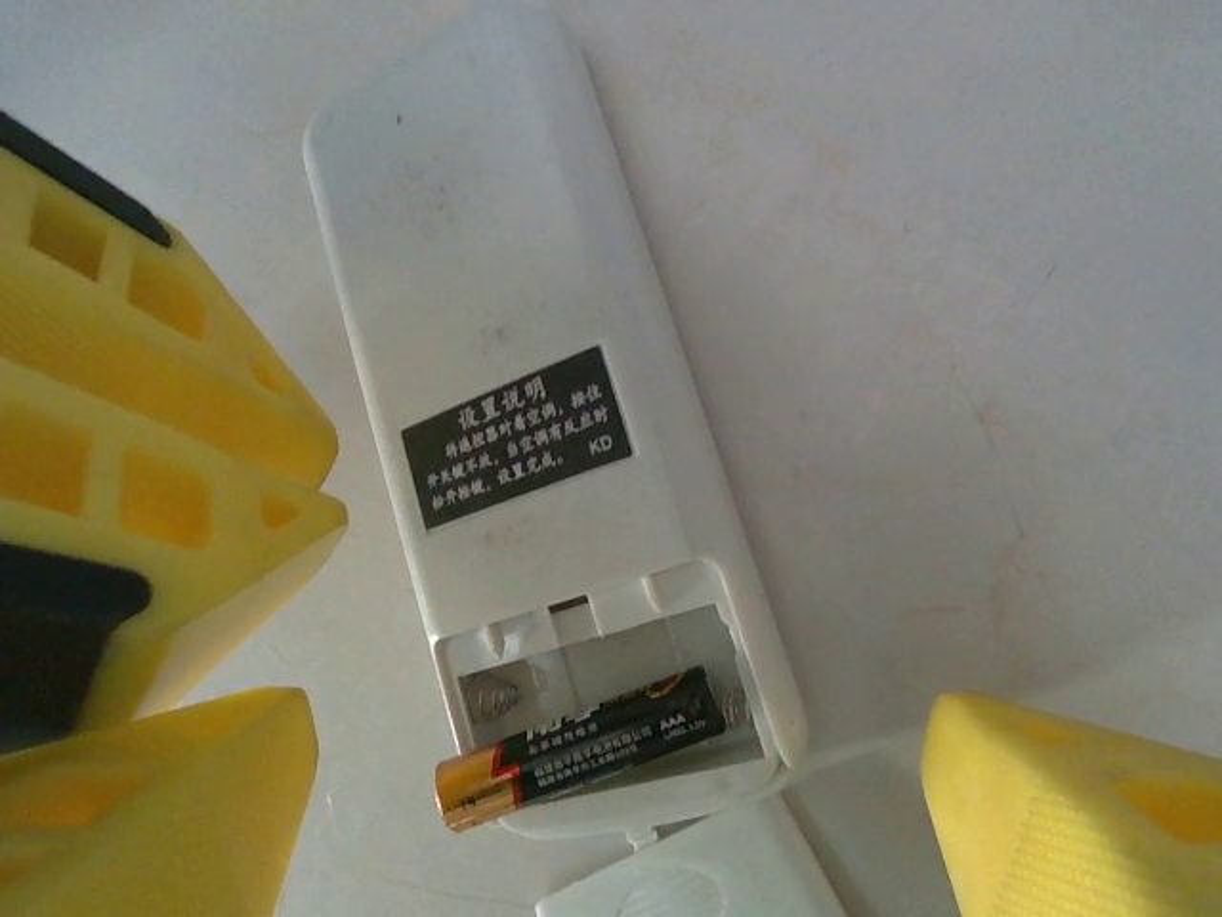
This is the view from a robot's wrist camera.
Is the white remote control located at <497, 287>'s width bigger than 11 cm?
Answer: no
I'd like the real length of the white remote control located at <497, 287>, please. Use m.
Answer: It's about 0.132 m long.
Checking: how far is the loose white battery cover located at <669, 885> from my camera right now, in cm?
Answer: The loose white battery cover located at <669, 885> sits about 11.8 cm away.
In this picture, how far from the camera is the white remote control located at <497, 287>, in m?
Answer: The depth is 0.118 m.
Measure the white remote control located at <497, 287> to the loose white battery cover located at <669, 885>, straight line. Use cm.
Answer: About 9.8 cm, straight-line.
